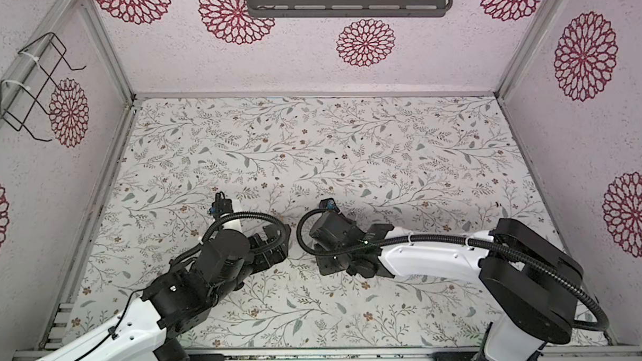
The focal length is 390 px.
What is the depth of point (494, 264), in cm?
46.8
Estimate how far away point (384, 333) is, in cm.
80.5
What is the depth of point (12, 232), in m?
0.776
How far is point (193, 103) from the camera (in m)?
1.221
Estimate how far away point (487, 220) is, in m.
0.968
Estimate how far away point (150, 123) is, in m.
1.169
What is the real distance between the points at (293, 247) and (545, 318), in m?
0.563
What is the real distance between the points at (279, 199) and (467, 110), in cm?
63.9
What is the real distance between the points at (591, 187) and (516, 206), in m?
0.163
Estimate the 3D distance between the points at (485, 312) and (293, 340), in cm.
40.6
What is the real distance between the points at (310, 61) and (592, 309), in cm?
91.9
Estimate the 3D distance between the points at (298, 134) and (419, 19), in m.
0.465
